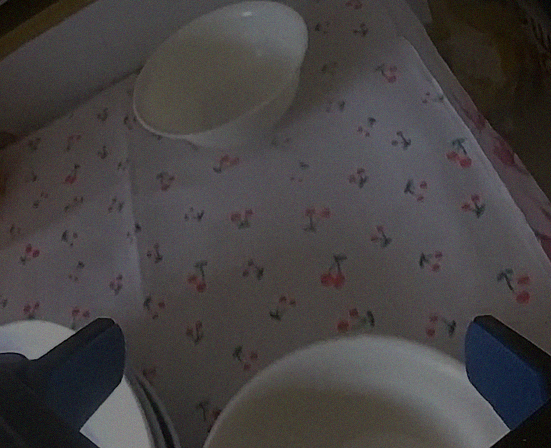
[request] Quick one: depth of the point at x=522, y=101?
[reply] ~66.1 cm
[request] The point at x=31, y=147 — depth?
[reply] ~45.5 cm
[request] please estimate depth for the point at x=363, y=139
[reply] ~32.9 cm
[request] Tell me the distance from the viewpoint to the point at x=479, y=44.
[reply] ~61.4 cm
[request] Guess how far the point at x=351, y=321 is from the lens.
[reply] ~27.4 cm
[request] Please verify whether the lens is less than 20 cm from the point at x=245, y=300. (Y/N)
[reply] N
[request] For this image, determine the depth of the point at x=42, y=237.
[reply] ~39.0 cm
